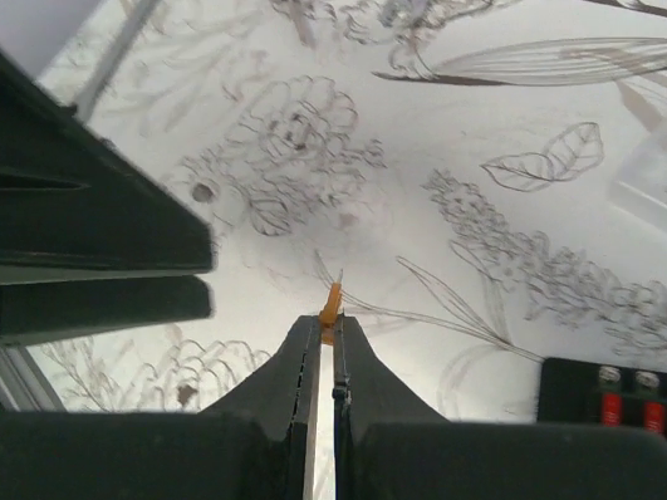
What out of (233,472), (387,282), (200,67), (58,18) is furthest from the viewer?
(58,18)

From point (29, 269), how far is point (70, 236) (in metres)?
0.012

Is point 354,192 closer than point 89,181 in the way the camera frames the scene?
No

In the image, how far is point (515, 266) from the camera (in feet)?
0.883

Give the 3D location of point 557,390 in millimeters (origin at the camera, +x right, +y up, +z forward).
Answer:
(107, -67, 233)

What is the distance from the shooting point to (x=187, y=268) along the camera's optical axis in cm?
12.7

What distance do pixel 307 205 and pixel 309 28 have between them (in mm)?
170

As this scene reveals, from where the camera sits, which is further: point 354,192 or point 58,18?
point 58,18

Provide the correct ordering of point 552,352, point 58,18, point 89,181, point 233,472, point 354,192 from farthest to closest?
point 58,18 → point 354,192 → point 552,352 → point 89,181 → point 233,472

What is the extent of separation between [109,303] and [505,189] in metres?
0.221

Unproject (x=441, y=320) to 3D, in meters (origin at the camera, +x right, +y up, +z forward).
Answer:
(0.060, -0.040, 0.273)

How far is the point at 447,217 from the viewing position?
0.296m

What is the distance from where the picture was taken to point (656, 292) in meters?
0.238

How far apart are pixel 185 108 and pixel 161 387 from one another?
0.797 ft

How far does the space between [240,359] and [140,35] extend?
1.251 ft

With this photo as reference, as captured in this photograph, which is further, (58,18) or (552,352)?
(58,18)

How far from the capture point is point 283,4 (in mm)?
441

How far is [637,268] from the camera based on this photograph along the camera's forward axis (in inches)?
9.66

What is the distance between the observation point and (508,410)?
0.242 m

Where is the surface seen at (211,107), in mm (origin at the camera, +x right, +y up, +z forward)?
(-103, 121, 423)

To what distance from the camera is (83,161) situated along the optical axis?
0.414 feet

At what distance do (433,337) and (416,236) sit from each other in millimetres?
63

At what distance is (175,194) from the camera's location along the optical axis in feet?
1.305
